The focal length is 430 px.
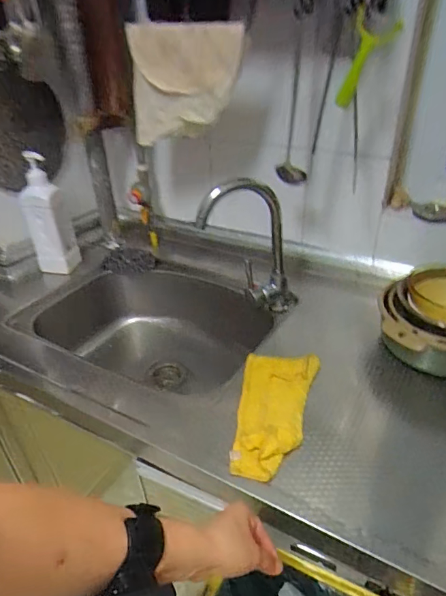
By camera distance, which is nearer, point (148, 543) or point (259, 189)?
point (148, 543)

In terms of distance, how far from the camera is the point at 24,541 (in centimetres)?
30.5

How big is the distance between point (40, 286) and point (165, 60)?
0.616 m

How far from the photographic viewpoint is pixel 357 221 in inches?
36.34

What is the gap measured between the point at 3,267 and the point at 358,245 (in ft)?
2.873

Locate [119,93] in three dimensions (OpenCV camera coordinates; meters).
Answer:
(-0.230, -0.454, 0.971)

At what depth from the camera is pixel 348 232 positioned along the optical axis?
0.947 meters

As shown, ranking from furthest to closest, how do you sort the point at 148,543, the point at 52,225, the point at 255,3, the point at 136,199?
the point at 136,199, the point at 52,225, the point at 255,3, the point at 148,543

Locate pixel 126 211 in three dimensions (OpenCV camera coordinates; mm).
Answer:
(-276, -247, 1234)

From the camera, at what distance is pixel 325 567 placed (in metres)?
0.570

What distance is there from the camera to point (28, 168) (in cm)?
100.2

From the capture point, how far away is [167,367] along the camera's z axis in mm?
1060

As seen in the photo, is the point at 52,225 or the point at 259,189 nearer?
the point at 259,189

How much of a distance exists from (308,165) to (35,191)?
0.627 m

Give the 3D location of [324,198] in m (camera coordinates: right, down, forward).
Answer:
(0.221, -0.215, 0.929)

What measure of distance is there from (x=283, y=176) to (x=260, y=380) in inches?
15.46

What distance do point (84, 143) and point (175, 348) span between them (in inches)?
22.61

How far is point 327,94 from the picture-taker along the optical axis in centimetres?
71.1

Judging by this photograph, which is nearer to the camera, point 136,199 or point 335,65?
point 335,65

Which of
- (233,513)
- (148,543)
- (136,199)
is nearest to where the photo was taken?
(148,543)

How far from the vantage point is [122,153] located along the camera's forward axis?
1.098m

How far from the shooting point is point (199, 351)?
3.936 feet

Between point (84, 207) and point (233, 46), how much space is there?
0.679 m
